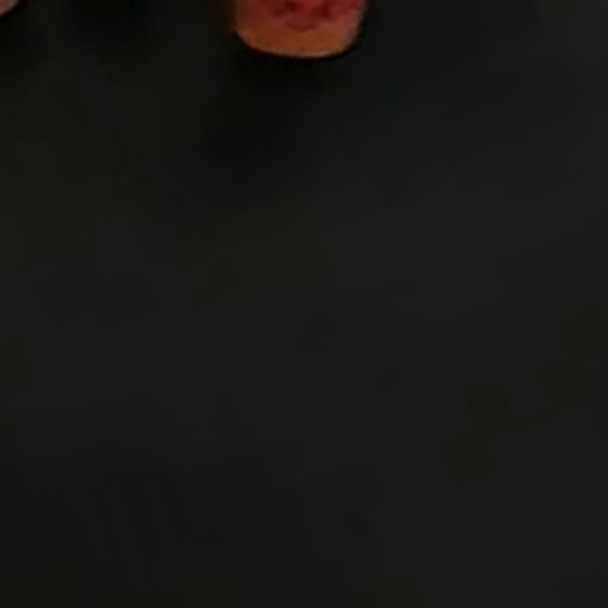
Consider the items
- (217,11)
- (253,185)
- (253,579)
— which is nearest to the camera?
(217,11)

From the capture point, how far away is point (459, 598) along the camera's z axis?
987 millimetres

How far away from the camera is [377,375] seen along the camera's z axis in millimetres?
956

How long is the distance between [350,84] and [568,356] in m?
0.229

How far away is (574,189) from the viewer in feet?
2.896

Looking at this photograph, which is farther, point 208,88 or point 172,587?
point 172,587

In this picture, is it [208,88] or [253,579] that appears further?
[253,579]

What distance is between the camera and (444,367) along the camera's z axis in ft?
3.119

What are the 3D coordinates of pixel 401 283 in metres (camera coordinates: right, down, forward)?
(0.060, -0.013, 0.928)

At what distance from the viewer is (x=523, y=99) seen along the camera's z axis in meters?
0.849

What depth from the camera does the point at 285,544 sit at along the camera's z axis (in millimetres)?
995

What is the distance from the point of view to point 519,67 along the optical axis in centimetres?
83.6

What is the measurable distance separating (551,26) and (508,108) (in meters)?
0.055

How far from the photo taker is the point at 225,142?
879mm

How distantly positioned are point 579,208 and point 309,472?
249mm

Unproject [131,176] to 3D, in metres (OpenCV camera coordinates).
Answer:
(-0.106, -0.078, 0.897)

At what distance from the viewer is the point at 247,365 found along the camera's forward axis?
3.133ft

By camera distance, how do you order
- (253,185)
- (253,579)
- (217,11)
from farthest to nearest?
1. (253,579)
2. (253,185)
3. (217,11)

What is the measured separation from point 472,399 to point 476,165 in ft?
0.536

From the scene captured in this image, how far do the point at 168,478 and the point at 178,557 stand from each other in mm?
56

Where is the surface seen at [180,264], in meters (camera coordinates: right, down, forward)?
(-0.078, -0.025, 0.924)

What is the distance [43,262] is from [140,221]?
0.231 feet
